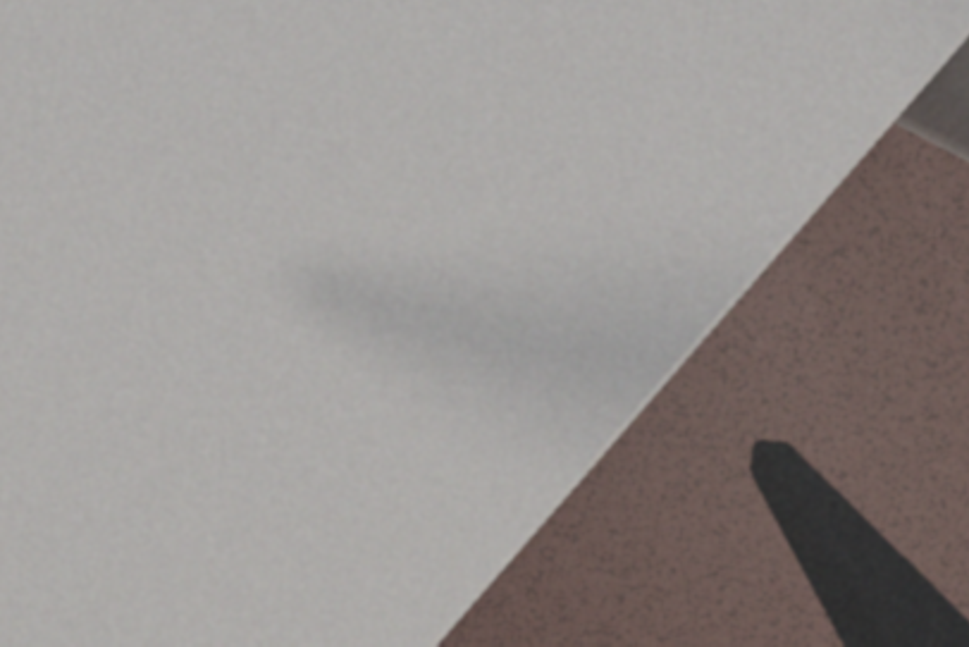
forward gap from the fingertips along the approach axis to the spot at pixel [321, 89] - 0.079m
